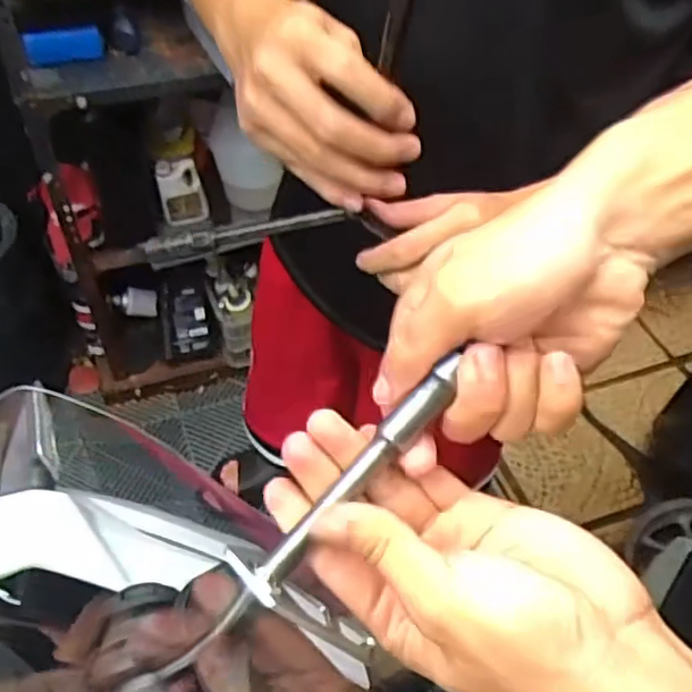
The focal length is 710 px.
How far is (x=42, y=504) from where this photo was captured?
0.390m

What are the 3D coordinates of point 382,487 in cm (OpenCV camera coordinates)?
(1.6, 6.1, 30.3)

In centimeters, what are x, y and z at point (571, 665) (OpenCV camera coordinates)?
(7.8, 11.0, 24.3)

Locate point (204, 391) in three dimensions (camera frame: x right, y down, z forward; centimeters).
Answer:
(-33.8, 11.0, 169.1)

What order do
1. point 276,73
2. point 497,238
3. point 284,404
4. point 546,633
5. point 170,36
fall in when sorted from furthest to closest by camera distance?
point 170,36
point 284,404
point 276,73
point 497,238
point 546,633

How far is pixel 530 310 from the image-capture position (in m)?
0.275

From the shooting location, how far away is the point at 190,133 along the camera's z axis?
5.081 ft

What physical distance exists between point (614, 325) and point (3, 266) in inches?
55.61

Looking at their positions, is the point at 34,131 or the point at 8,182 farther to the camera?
the point at 8,182

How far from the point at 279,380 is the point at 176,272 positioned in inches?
26.93

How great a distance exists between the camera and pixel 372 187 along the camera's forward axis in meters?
0.410

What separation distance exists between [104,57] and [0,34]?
0.571 ft

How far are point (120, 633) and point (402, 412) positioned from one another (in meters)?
0.153

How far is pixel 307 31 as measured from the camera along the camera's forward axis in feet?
1.211

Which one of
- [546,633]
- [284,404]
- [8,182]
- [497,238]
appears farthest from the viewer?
[8,182]

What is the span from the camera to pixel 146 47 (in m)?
1.202

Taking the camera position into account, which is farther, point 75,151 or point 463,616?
point 75,151

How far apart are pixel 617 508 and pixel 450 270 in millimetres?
1453

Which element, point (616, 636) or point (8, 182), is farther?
point (8, 182)

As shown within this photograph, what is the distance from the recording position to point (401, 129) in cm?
38.1

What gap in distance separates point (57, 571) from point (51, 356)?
130.8 centimetres

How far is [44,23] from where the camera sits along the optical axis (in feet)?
3.600

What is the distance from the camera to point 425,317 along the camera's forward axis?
28.0 cm
